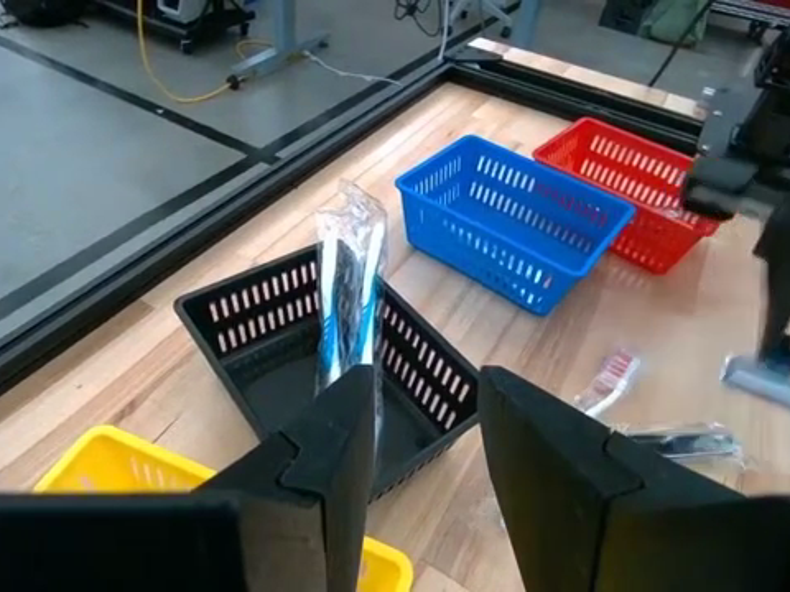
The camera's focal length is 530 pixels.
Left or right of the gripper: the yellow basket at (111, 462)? Left.
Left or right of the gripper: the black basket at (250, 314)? Left.
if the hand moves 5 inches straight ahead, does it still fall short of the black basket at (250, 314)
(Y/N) Y.
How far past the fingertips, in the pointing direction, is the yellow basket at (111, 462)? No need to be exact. Approximately 10 centimetres.
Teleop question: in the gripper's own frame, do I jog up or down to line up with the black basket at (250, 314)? Down.
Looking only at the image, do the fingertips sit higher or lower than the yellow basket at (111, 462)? Higher.
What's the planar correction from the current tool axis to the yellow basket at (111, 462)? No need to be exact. Left: 13 centimetres / down: 9 centimetres.
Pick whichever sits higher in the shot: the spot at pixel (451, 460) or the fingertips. The fingertips.
